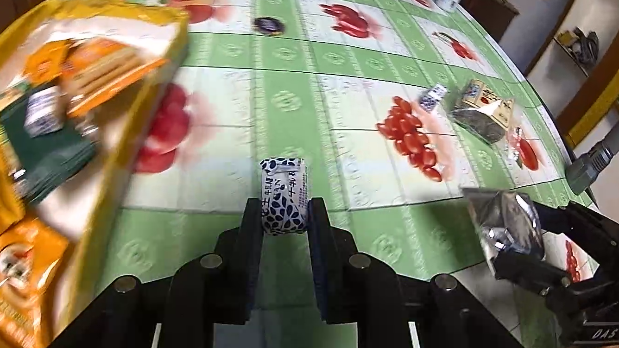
In this image, the depth of the small blue-and-white candy is roughly 116 mm.
Seen from the camera, the yellow snack box lies at a depth of 121 mm.
To grasp the small blue-and-white candy, the gripper must open about 20 mm.
From the viewpoint of this photo, the worktop is 276 mm away.
End to end, the small blue-and-white candy spans about 35 mm.
